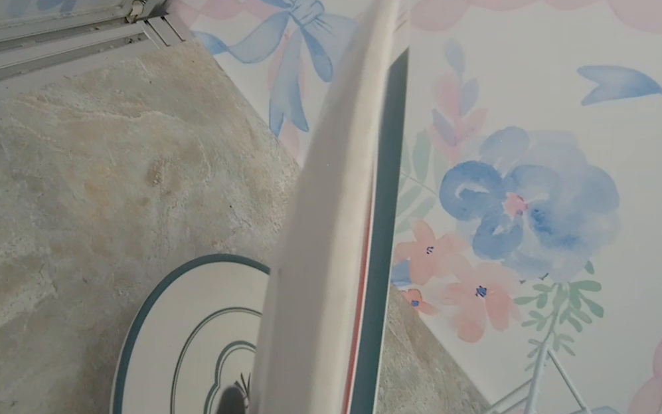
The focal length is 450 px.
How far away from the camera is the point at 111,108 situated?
0.293 metres

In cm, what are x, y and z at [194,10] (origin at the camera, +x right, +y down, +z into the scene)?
(-14.7, -19.7, 44.3)

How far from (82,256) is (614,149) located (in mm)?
435

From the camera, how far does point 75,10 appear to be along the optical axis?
1.222 ft

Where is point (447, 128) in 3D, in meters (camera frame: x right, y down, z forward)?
(0.108, -0.073, 0.448)

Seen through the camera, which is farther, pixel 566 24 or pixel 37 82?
pixel 566 24

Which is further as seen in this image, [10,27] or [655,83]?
[655,83]

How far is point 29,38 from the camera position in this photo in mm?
320

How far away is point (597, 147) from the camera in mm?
432

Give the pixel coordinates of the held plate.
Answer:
(325, 263)

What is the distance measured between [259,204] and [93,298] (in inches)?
6.78

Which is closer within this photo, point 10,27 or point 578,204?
point 10,27

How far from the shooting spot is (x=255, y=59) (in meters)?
0.454

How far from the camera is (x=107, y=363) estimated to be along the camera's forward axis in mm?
216

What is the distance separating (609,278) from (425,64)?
260 mm

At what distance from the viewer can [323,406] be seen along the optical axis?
7.0 centimetres

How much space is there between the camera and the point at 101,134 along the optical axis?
277mm

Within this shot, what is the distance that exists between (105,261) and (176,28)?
0.276 meters
